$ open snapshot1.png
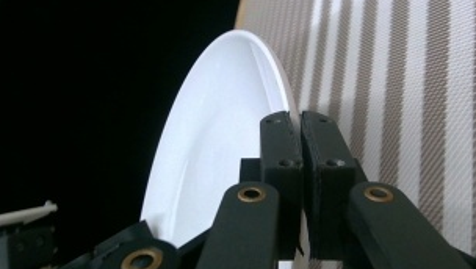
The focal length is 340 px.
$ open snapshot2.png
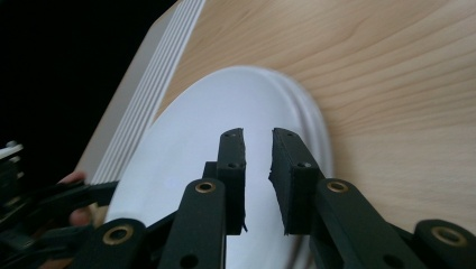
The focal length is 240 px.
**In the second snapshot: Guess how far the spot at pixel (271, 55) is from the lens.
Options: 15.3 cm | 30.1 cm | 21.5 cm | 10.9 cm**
21.5 cm

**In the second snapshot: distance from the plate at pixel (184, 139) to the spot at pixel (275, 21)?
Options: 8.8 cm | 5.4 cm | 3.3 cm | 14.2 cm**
14.2 cm

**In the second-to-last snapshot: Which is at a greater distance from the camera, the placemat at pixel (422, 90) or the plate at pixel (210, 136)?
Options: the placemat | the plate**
the plate

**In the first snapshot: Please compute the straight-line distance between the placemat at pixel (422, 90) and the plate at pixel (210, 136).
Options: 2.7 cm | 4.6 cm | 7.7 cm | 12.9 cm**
12.9 cm

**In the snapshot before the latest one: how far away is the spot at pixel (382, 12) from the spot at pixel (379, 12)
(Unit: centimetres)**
0.3 cm

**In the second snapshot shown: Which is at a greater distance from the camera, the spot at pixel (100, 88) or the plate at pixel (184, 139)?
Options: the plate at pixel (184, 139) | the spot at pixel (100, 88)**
the spot at pixel (100, 88)

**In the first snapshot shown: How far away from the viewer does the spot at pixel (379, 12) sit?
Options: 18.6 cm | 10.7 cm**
18.6 cm

